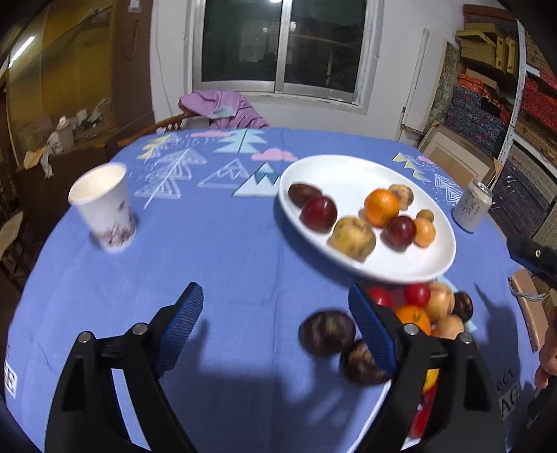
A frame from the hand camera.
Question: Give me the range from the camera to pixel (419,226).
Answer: 23.1 cm

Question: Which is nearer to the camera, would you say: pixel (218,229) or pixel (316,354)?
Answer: pixel (316,354)

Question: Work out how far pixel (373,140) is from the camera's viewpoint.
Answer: 53.0 cm

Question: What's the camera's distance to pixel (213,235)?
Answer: 23.5 cm

